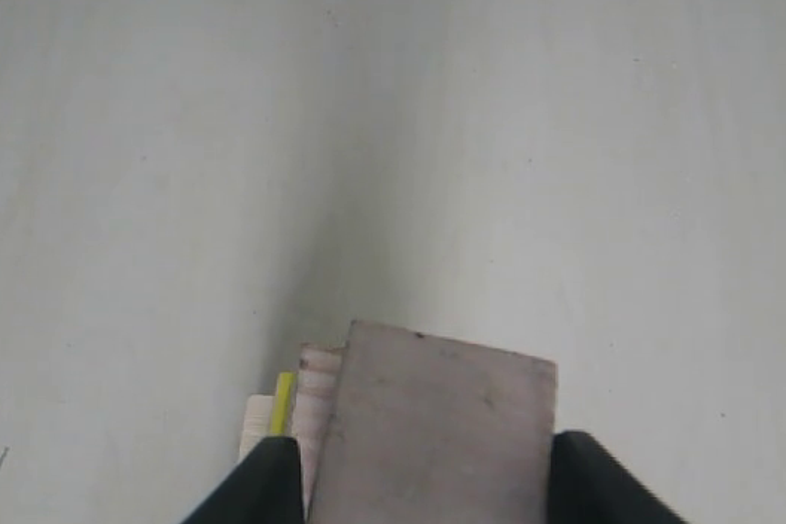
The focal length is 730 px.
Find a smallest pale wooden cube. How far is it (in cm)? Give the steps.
Pixel: (429, 491)
Opposite edges: (324, 448), (547, 474)
Size in pixels = sqrt((547 - 324)^2 + (474 - 448)^2) = 225 px
Real size ≈ 3.4 cm
Distance = focal length * real size / size in pixels = 730 * 3.4 / 225 = 11.0 cm
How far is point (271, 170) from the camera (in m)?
0.41
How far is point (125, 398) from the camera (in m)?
0.35
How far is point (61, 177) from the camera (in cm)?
38.4
